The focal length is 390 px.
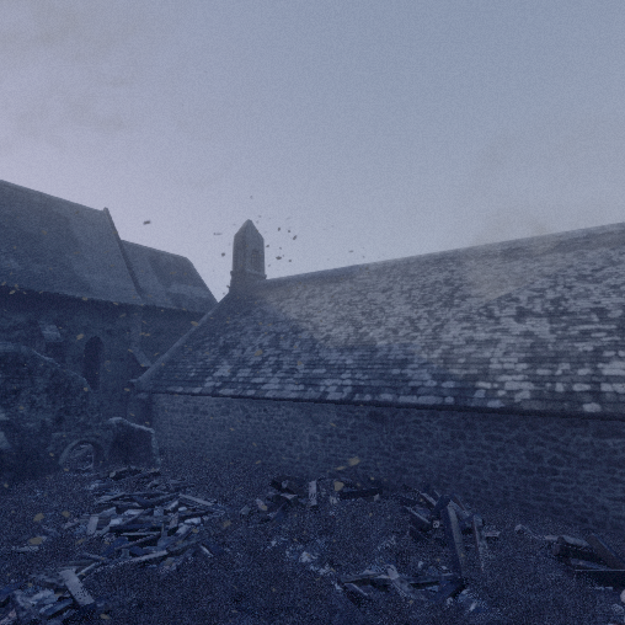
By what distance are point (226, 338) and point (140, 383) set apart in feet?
15.0

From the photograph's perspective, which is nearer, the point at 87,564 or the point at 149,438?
the point at 87,564

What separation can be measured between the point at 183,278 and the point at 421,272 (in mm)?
16142

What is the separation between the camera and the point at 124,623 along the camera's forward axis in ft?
18.0

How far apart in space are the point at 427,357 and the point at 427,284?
4.68 m

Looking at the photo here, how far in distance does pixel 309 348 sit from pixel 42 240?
14405 mm

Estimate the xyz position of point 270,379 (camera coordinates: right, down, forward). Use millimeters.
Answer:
(-1631, 2591, 15165)

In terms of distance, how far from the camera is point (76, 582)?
684 cm

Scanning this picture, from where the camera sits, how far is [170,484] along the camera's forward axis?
12.5 meters

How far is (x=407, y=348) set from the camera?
13.4m

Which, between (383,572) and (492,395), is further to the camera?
(492,395)

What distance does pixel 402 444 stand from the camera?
11559mm

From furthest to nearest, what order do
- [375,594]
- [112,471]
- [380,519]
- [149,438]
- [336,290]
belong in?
[336,290] > [149,438] > [112,471] > [380,519] > [375,594]

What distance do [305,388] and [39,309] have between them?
12.5 m

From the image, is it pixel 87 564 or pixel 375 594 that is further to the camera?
pixel 87 564

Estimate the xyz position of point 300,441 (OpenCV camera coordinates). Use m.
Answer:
(-0.40, 4.42, 13.56)

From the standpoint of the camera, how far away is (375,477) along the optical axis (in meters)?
11.9

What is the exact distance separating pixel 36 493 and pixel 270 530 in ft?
26.3

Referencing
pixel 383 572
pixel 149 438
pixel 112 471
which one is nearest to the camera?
pixel 383 572

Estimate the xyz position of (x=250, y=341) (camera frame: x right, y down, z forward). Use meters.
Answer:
(-2.88, 1.36, 18.28)

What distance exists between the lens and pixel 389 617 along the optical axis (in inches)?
234

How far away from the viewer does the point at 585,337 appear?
10.9 m

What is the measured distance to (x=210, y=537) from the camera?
8.41 metres
